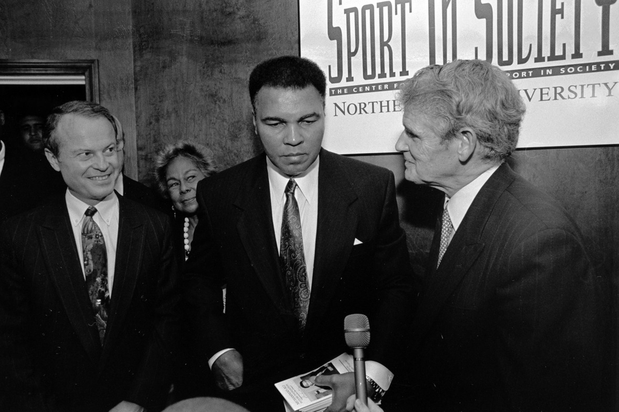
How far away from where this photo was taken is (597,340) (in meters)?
1.42

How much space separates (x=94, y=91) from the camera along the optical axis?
10.4 ft

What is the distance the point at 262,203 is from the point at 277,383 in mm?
793

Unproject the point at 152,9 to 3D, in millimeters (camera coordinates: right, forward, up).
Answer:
(-1129, 3262, 1414)

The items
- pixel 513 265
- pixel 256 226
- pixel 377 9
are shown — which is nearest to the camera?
pixel 513 265

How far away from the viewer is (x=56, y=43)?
3.02 m

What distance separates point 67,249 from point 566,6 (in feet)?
8.07

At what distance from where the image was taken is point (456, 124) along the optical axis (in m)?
1.68

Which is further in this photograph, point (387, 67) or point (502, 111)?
point (387, 67)

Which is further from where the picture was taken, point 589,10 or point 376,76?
point 376,76

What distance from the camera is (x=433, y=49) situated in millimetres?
2377

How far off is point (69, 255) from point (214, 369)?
830 mm

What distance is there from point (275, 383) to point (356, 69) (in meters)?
1.72

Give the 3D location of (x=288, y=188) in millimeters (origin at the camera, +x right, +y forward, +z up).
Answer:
(-100, 2154, 82)

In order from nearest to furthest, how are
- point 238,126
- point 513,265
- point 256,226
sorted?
point 513,265 → point 256,226 → point 238,126

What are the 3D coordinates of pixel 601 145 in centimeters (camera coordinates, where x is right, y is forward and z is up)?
(133, 206, 28)

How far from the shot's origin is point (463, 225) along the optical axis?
66.6 inches

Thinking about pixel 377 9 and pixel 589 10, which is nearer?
pixel 589 10

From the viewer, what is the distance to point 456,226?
5.90ft

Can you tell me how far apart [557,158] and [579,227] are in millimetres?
360

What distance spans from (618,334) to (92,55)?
11.3 ft

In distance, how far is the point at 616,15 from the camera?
1.96 m

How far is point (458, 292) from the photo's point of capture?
168 cm
